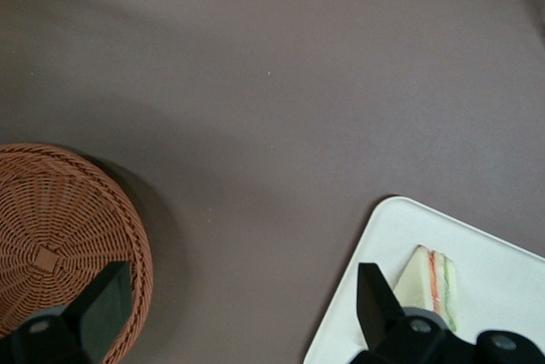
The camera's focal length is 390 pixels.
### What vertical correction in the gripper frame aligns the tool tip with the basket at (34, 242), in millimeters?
down: 121

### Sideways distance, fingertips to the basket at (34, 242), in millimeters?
left: 284

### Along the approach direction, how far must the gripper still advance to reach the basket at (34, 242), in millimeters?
296

